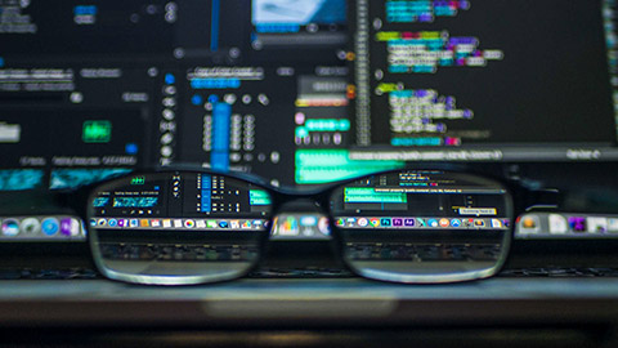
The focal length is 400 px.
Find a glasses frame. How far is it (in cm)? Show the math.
Location: (290, 195)
Edge pixels: (89, 230), (541, 195)
Span in the image = √((541 − 89)² + (230 − 195)²) = 453 px
Physical span ≈ 13.2 cm
Distance from the camera = focal length × physical span ÷ span in the image = 400 × 13.2 ÷ 453 = 11.7 cm
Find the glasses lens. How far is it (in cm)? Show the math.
Location: (178, 227)
Edge pixels: (89, 231), (267, 224)
Span in the image = √((267 − 89)² + (231 − 224)²) = 178 px
Physical span ≈ 5.3 cm
Distance from the camera = focal length × physical span ÷ span in the image = 400 × 5.3 ÷ 178 = 11.9 cm
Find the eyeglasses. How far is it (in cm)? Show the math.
Location: (247, 208)
Edge pixels: (89, 227), (510, 223)
Span in the image = √((510 − 89)² + (227 − 223)²) = 421 px
Physical span ≈ 12.6 cm
Distance from the camera = focal length × physical span ÷ span in the image = 400 × 12.6 ÷ 421 = 12.0 cm
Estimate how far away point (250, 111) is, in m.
0.156
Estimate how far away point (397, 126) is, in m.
0.154
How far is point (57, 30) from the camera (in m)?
0.162
